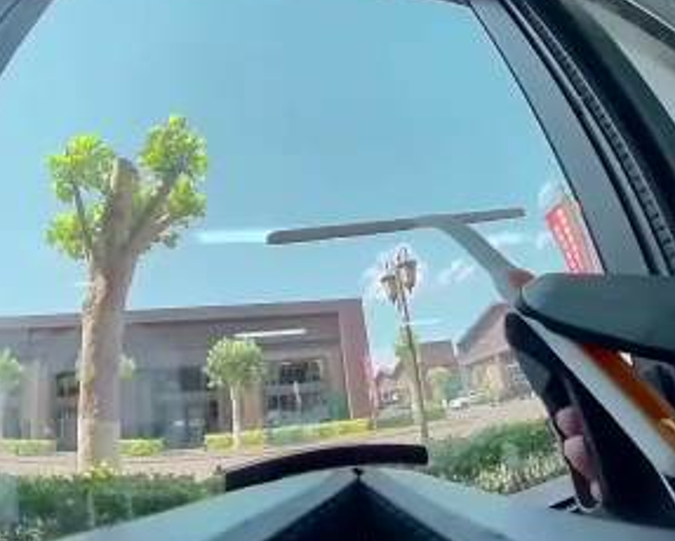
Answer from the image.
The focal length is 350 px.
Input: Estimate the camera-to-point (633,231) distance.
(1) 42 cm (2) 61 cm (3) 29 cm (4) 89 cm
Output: 3
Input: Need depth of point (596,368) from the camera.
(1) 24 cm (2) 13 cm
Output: 2
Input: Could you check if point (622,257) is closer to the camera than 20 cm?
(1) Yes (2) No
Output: 2
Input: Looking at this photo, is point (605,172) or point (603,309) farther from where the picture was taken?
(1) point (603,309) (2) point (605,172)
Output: 2
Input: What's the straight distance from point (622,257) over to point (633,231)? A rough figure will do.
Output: 3 cm
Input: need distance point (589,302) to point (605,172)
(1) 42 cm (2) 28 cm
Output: 2
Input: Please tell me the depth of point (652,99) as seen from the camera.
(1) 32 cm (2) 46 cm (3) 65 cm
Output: 1
